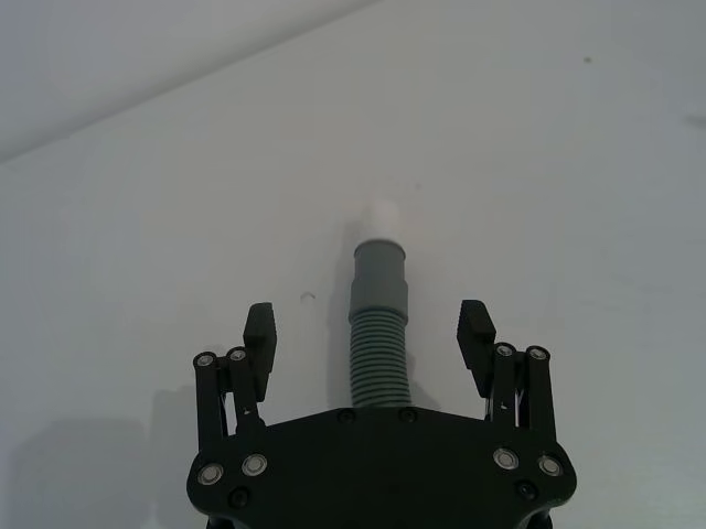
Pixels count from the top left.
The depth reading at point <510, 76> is 0.320 meters.
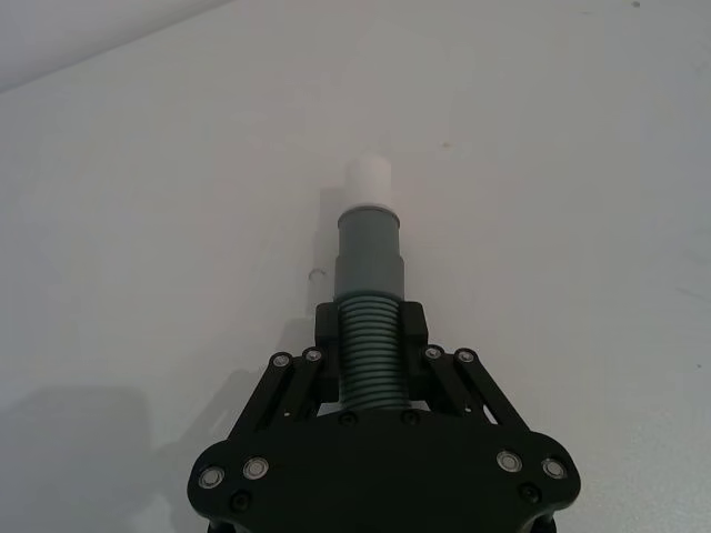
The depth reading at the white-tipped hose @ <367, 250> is 0.175 meters.
